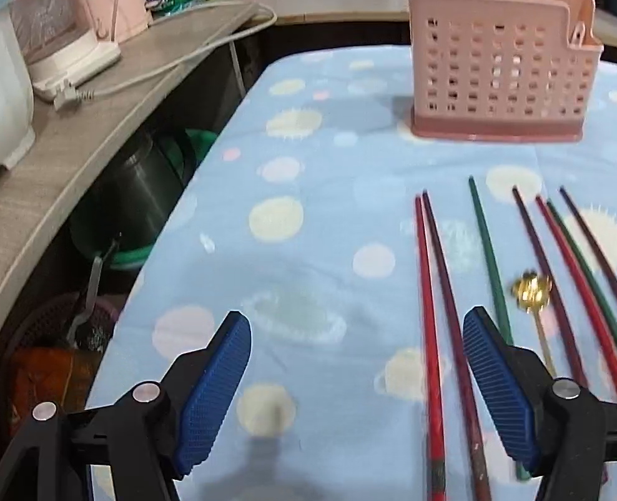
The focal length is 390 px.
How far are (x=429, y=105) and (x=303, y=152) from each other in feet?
0.429

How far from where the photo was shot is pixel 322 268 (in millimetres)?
277

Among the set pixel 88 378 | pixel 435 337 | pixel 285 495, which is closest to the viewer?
pixel 285 495

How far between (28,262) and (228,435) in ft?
0.665

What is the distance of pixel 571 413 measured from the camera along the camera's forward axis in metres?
0.059

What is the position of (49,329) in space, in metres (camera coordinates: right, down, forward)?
(-0.437, 0.142, 0.527)

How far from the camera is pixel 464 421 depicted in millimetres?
190

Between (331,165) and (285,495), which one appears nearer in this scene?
(285,495)

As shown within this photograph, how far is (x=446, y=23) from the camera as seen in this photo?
0.260 m

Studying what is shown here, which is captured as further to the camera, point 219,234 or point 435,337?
point 219,234

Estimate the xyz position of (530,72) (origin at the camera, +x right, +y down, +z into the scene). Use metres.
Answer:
(0.194, -0.155, 0.271)

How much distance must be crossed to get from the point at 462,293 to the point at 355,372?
0.291ft

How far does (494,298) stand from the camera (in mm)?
233

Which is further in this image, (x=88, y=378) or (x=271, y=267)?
(x=88, y=378)

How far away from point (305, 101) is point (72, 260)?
1.679 feet

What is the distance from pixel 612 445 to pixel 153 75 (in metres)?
0.495

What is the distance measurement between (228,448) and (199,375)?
14.9 centimetres

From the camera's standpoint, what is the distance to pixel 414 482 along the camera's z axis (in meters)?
0.175

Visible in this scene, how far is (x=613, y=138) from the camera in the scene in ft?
0.999

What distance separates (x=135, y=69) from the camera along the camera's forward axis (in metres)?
0.440

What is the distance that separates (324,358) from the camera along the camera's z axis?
23.2 cm

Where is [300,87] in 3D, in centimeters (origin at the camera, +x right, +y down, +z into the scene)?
(-1.3, -20.7, 46.1)

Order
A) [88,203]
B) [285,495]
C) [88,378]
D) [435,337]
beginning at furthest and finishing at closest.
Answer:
[88,203] > [88,378] > [435,337] > [285,495]
